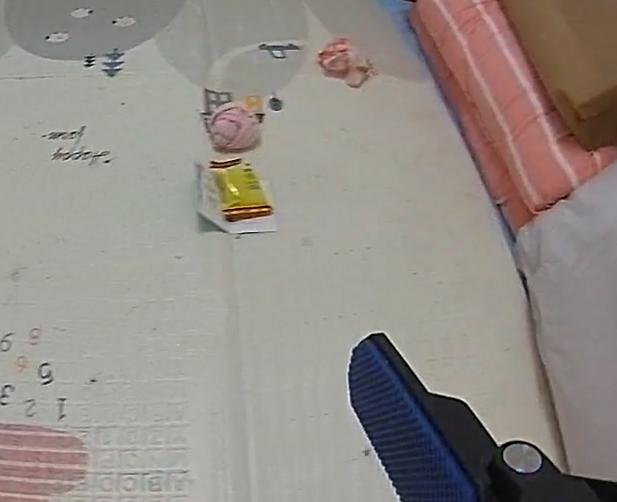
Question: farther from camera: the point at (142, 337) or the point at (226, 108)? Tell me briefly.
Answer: Farther: the point at (226, 108)

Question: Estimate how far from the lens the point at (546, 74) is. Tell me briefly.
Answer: About 0.683 metres.

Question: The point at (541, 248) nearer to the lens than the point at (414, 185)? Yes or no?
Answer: Yes

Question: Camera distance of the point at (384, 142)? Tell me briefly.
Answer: Around 0.864 metres.

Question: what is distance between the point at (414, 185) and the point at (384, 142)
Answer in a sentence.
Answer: I'd say 0.090 metres.

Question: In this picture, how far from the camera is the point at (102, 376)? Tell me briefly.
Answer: Close to 0.576 metres.

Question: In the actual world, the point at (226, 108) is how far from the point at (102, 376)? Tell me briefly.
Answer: Somewhere around 0.411 metres.

